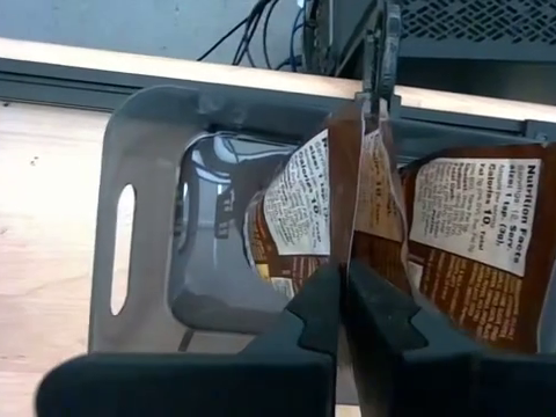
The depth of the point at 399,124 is 0.186 m.
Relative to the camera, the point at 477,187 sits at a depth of 0.144 m.
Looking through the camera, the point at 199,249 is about 0.229 m away.
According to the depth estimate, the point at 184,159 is 0.223 m from the camera.
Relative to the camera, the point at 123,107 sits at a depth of 0.140 m.
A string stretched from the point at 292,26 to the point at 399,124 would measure 0.694 m.
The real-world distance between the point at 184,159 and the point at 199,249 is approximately 0.054 m.
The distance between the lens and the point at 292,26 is 0.789 m.
